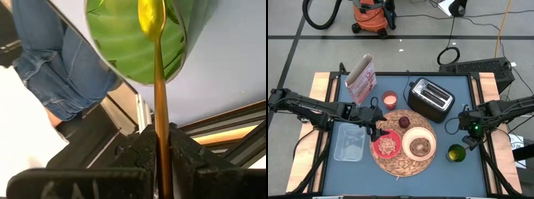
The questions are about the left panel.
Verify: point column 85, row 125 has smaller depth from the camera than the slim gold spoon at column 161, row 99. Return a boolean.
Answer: False
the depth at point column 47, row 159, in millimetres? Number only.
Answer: 552
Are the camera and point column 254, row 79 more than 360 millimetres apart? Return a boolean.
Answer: False
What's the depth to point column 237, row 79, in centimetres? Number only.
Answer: 21.6
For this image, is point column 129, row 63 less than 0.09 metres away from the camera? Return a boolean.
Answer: False
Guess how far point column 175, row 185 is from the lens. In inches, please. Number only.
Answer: 3.0
